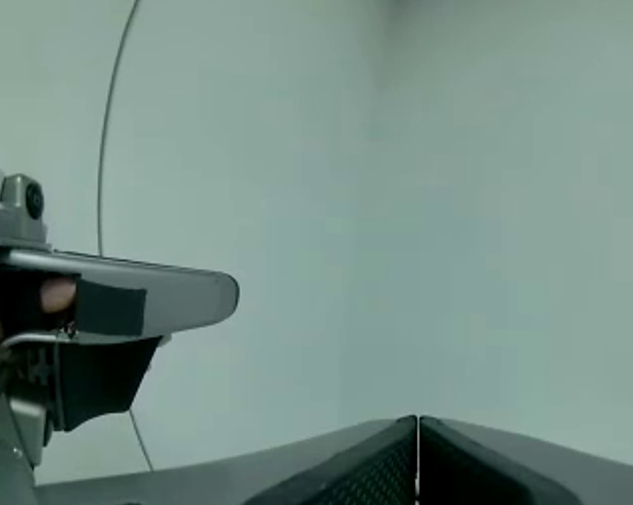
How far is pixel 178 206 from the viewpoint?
621 mm

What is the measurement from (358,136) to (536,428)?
1054 millimetres

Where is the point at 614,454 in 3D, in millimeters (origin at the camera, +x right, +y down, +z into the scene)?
(693, 515, 404)

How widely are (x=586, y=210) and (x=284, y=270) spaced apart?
801 mm

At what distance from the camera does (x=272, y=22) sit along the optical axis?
28.32 inches

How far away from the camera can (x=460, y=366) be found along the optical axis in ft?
2.436

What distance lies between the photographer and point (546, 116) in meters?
0.640

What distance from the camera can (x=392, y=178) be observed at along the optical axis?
984mm

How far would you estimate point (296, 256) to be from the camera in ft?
2.774

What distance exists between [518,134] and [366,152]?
516 mm

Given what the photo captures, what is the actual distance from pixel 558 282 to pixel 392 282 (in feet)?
1.641

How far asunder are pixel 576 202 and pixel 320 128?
0.741 meters

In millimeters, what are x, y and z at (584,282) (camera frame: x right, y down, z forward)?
(635, 66, 534)

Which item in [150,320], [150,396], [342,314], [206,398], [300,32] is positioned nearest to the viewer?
[150,320]

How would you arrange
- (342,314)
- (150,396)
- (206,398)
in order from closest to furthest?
(150,396) → (206,398) → (342,314)

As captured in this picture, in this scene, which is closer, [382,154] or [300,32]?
[300,32]

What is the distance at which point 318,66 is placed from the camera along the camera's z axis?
84.9cm

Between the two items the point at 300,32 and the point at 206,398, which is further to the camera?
the point at 300,32

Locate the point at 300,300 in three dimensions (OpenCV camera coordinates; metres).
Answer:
(-0.047, 0.132, 0.857)

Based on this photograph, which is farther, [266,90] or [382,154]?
[382,154]

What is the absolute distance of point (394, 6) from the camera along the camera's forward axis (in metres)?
1.089

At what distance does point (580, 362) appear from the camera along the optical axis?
1.686ft

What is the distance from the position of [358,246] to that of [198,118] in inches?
24.68
